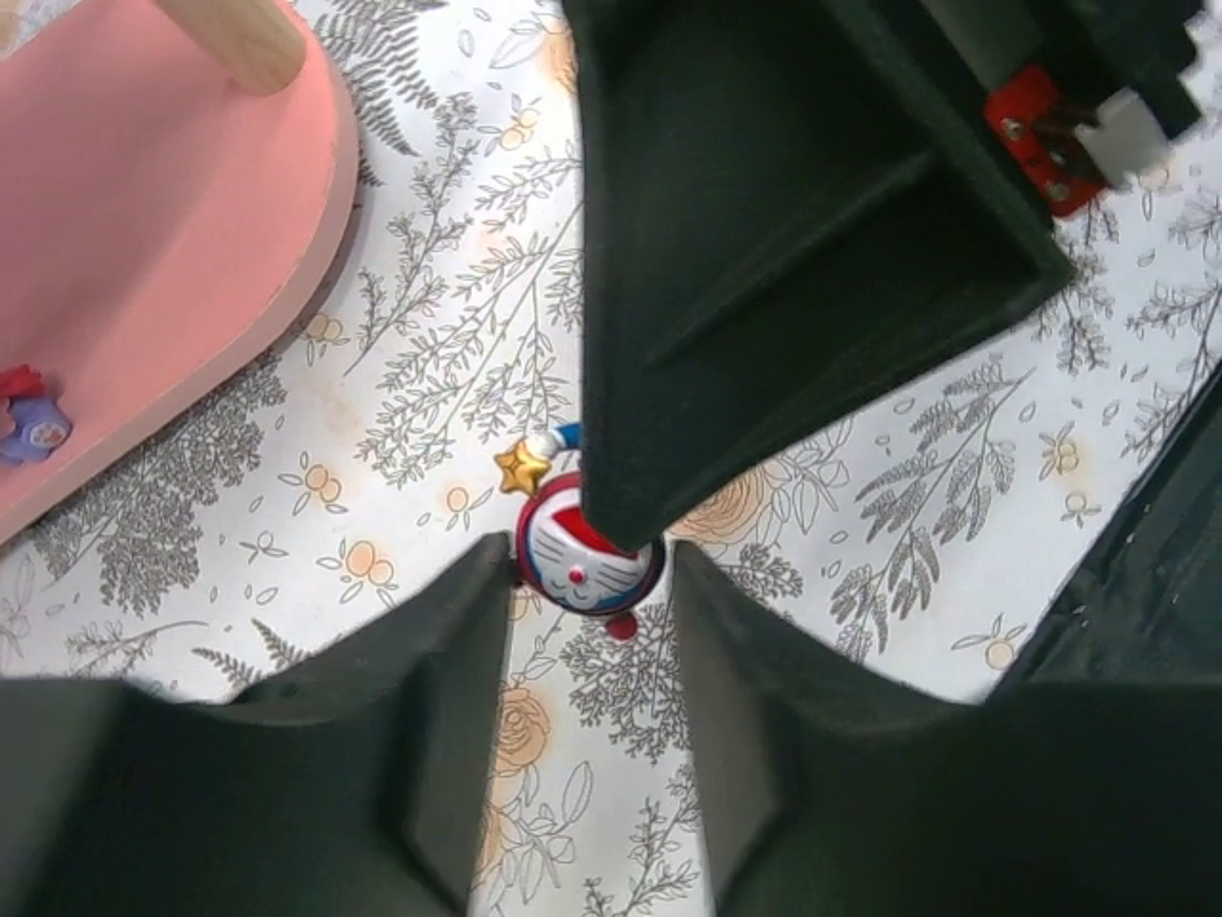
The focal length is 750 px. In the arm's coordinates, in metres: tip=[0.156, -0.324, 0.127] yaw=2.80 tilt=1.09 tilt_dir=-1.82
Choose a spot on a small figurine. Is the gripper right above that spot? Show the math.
Small figurine: pixel (35, 428)
Where the gripper would land: (589, 555)
Gap right in the picture ≈ -0.215 m
Gap up in the picture ≈ 0.052 m
Picture right, in the arm's axes = (cos(yaw), sin(yaw)) = (cos(2.80), sin(2.80)) = (-0.942, 0.335)
Picture up, in the arm's axes = (-sin(yaw), cos(yaw)) = (-0.335, -0.942)
Move = gap right × picture right + gap up × picture up = -0.215 × (-0.942, 0.335) + 0.052 × (-0.335, -0.942) = (0.185, -0.121) m
New position = tip + move = (0.156, -0.324) + (0.185, -0.121) = (0.341, -0.445) m
Length of the move = √(0.185² + (-0.121)²) = 0.221 m
Lined up (within 0.02 m)? 0.221 ≥ 0.02, so no
